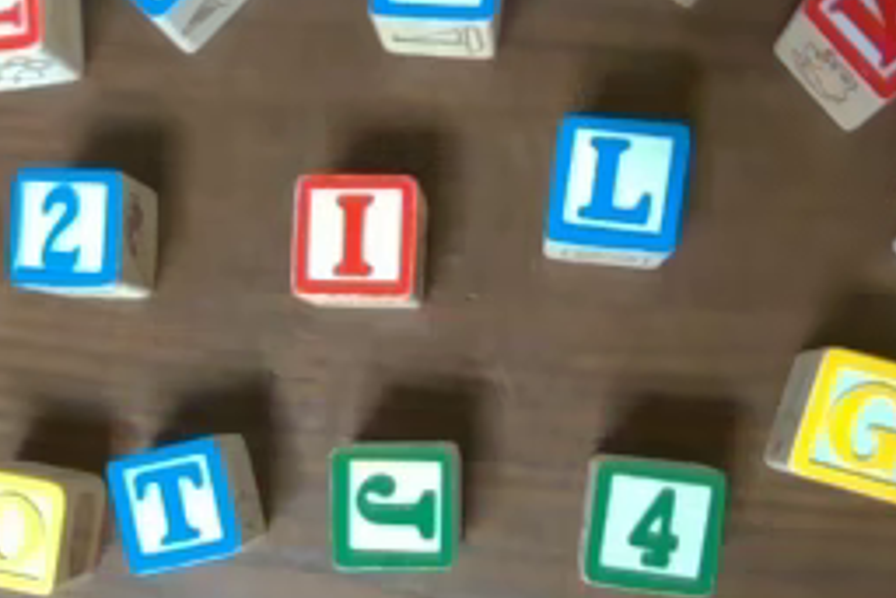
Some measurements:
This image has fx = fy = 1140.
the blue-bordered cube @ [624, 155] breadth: 30 mm.
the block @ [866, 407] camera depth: 258 mm.
